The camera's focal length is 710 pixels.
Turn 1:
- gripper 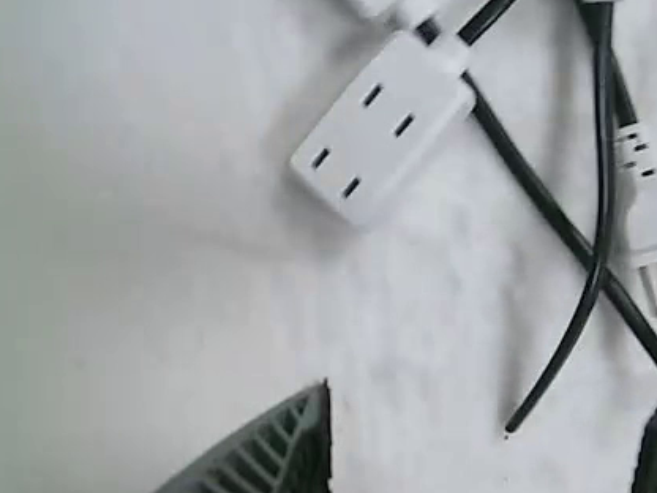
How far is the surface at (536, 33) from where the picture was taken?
202mm
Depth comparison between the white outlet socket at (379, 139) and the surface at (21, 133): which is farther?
The surface at (21, 133)
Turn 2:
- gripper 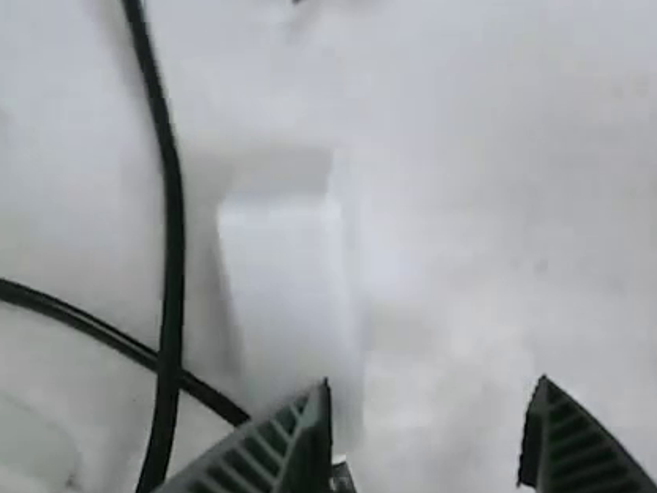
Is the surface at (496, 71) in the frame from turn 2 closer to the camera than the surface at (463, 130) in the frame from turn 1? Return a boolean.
True
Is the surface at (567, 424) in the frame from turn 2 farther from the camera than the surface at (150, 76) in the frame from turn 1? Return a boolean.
False
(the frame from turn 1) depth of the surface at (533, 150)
205mm
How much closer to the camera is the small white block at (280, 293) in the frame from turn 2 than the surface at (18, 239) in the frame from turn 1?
109mm
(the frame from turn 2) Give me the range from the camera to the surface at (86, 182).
145mm
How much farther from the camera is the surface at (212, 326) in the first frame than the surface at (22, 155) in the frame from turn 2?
87mm
